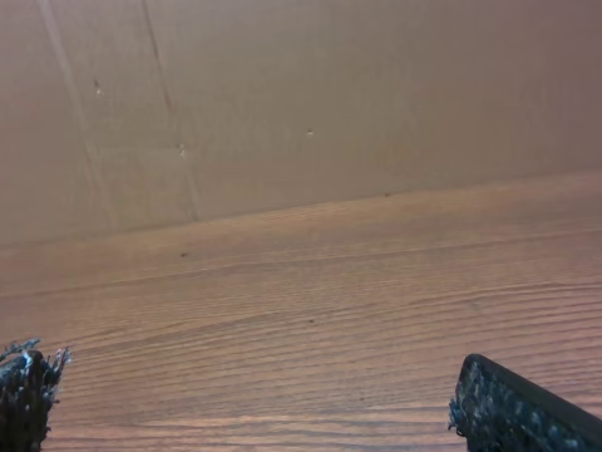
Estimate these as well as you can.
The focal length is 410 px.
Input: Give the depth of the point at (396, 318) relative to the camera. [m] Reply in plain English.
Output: The point at (396, 318) sits 0.378 m from the camera.
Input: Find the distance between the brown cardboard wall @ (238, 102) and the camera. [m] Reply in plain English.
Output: The brown cardboard wall @ (238, 102) sits 0.565 m from the camera.
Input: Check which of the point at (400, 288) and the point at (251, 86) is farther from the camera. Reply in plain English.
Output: In terms of distance to the camera, between the point at (400, 288) and the point at (251, 86) the larger belongs to the point at (251, 86).
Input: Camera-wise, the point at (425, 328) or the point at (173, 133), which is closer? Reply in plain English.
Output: In this photo, of the point at (425, 328) and the point at (173, 133), the one closer to the camera is the point at (425, 328).
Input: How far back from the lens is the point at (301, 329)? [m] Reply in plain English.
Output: The point at (301, 329) sits 0.379 m from the camera.
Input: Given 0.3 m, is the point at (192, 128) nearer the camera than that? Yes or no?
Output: No
